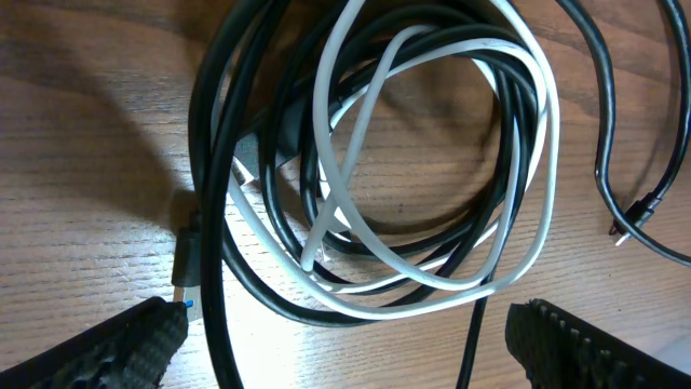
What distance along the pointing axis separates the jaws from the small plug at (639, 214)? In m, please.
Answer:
0.090 m along the approach axis.
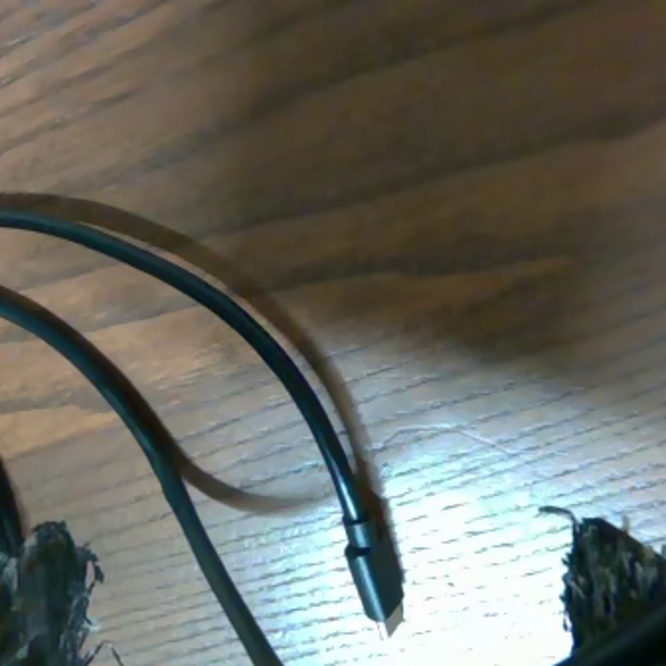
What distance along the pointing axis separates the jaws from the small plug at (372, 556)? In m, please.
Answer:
0.039 m along the approach axis.
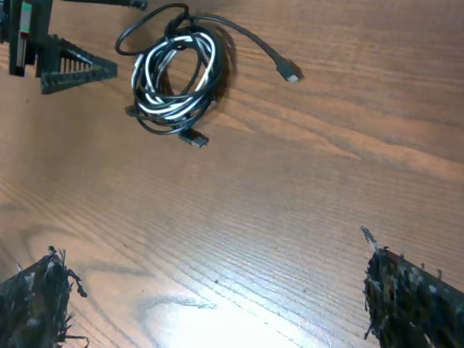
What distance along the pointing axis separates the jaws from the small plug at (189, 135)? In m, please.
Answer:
0.293 m along the approach axis.
